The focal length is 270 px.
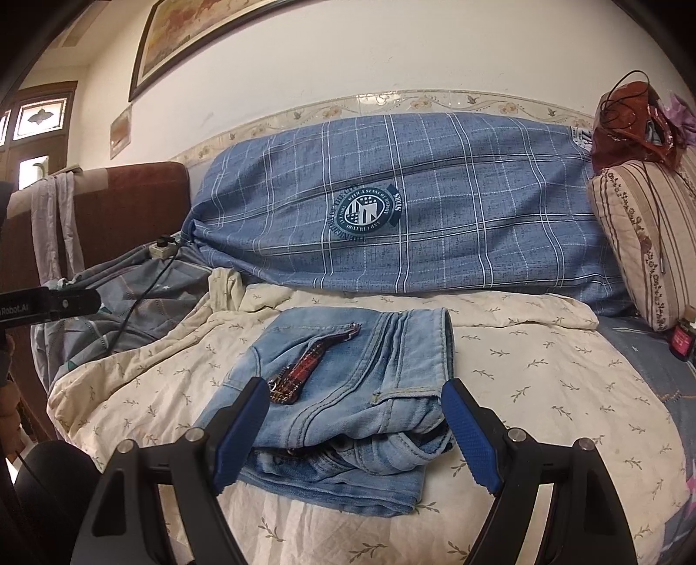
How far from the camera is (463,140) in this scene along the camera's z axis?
459mm

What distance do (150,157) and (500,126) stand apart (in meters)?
1.604

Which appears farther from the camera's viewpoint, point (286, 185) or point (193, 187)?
point (193, 187)

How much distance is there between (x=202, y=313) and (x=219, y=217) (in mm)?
286

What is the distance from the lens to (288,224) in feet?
1.921

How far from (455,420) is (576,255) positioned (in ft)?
1.677

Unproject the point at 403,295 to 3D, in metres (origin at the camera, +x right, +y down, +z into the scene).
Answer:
(0.092, -0.020, 0.481)

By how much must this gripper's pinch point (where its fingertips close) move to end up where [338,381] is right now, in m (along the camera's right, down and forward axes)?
(-0.013, 0.026, 0.091)

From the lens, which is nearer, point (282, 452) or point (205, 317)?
point (282, 452)

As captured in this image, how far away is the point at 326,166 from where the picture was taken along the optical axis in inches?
21.95

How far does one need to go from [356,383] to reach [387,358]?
0.134ft

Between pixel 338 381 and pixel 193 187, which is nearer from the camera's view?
pixel 338 381

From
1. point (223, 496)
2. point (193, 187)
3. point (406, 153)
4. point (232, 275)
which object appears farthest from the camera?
point (193, 187)

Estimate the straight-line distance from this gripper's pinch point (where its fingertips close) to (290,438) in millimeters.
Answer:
73

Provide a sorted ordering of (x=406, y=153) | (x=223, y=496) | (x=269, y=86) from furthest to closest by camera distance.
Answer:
(x=269, y=86) → (x=406, y=153) → (x=223, y=496)

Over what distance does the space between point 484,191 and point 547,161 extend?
0.636 ft

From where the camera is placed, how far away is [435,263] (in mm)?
501

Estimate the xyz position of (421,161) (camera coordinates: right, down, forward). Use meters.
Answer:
(0.146, -0.309, 0.495)

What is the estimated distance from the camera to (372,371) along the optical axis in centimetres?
22.9

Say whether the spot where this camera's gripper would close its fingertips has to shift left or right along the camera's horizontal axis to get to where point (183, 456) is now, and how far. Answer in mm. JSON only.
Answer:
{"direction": "left", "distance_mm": 53}

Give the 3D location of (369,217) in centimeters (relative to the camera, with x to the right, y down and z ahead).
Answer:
(3.3, -18.1, 52.3)

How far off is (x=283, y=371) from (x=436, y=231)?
16.41 inches

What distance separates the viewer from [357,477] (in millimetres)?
161

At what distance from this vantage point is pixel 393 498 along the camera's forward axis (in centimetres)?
14.4

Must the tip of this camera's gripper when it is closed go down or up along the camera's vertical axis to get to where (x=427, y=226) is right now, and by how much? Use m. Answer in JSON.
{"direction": "up", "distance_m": 0.199}

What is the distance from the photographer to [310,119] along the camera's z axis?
76.6 cm

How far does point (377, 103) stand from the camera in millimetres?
696
